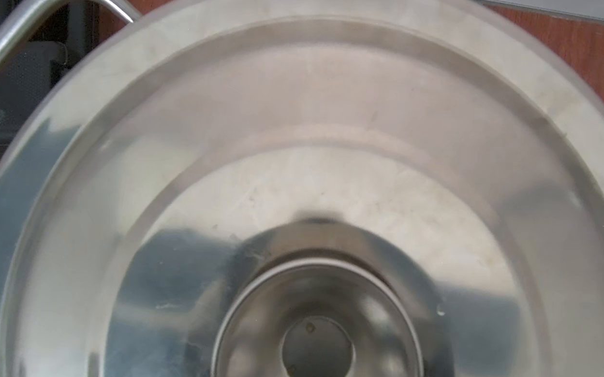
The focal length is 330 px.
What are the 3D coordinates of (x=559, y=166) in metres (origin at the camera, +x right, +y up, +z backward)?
(0.081, 0.006, -0.097)

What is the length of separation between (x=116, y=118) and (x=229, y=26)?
4.5cm

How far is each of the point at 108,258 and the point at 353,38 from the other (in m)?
0.10

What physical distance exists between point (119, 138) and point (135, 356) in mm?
65

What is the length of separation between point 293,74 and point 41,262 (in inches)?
3.97

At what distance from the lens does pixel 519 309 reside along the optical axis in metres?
0.10

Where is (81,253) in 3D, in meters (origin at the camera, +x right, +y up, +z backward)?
(-0.072, -0.021, -0.111)

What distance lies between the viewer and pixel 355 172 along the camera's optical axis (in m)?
0.10

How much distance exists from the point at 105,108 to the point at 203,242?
49 millimetres

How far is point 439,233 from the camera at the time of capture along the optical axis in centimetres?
10.0

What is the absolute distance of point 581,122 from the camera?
3.76 inches

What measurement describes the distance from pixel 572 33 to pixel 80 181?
1.294ft

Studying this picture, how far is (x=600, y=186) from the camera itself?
96mm

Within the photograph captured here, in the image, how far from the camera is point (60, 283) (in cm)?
11.1

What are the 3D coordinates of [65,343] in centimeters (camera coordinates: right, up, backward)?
(-7.7, -4.8, -10.8)

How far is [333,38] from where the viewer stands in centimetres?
10.3

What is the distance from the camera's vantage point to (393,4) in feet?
0.32

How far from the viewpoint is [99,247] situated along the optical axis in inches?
4.34
